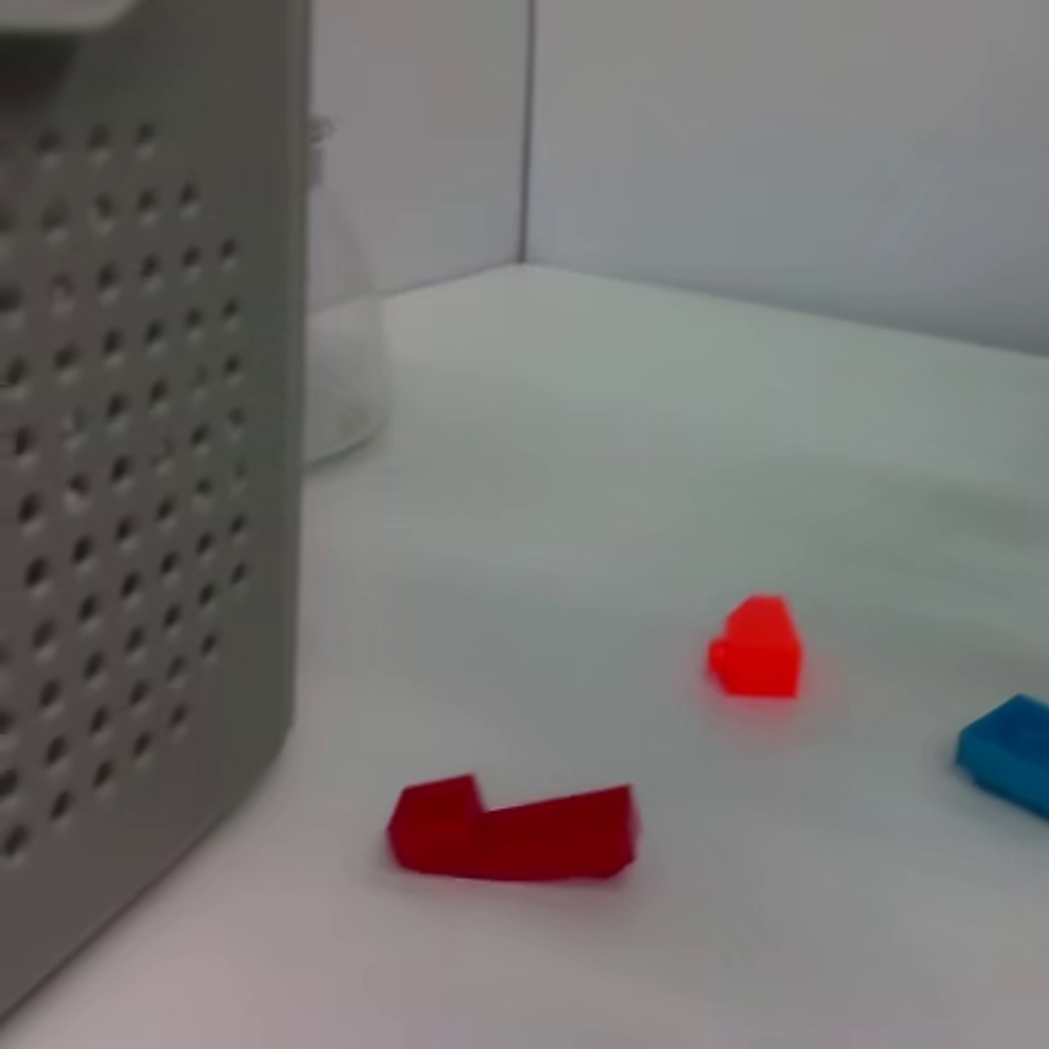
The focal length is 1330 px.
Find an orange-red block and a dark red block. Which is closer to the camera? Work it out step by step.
Orange-red block: pixel (755, 647), depth ≈ 34.9 cm
Dark red block: pixel (514, 829), depth ≈ 27.0 cm
Compare the depths: 27.0 < 34.9
Closer to the camera: dark red block
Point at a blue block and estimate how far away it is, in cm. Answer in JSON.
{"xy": [1047, 755], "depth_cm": 31.5}
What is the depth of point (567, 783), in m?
0.304
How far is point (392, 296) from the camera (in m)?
0.726
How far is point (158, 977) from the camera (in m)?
0.235
